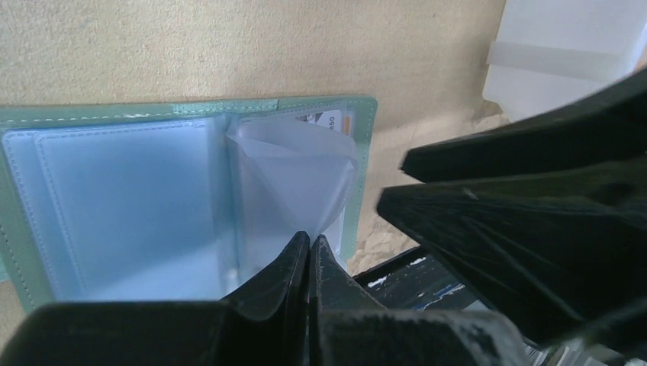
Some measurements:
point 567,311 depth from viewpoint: 108 mm
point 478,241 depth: 122 mm
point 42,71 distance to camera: 100 mm
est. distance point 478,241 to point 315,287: 70 mm
